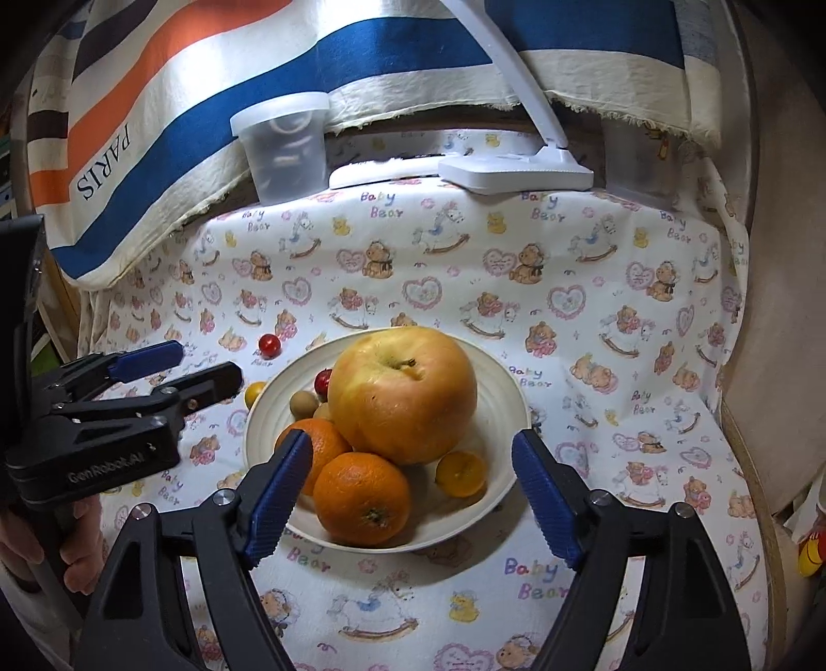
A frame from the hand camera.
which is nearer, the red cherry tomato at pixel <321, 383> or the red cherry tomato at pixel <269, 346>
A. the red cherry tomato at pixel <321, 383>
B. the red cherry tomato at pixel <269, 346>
A
